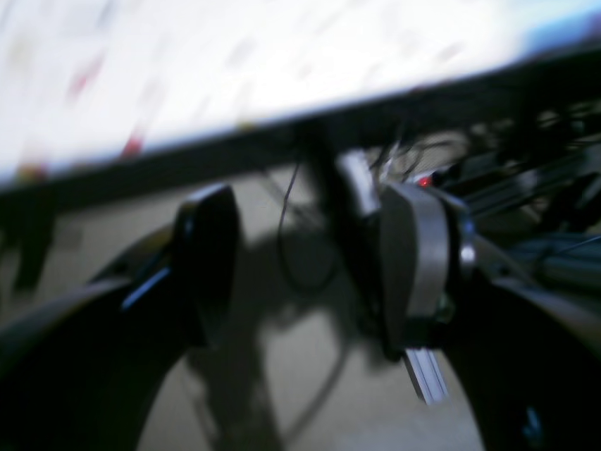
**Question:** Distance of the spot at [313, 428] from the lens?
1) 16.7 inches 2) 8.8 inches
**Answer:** 2) 8.8 inches

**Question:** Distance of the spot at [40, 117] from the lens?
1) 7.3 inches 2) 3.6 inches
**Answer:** 1) 7.3 inches

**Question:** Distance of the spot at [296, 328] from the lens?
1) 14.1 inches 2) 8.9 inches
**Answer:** 2) 8.9 inches

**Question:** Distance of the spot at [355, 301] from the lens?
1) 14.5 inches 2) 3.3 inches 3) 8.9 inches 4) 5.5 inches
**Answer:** 3) 8.9 inches

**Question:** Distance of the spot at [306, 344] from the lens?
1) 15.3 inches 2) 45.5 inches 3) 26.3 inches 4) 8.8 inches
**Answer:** 4) 8.8 inches

